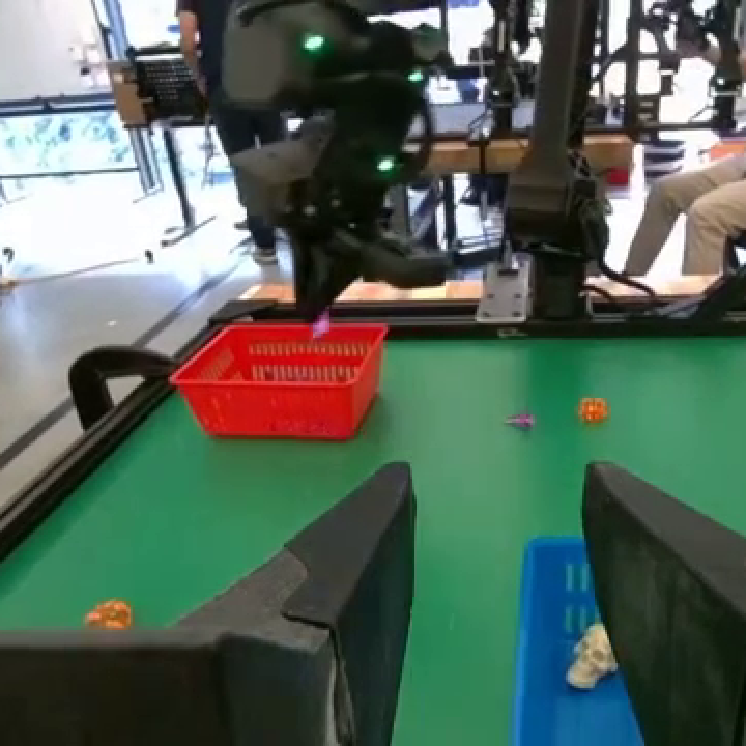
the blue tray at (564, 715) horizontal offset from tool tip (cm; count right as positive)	5
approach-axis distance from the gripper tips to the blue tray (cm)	14
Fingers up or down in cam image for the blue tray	down
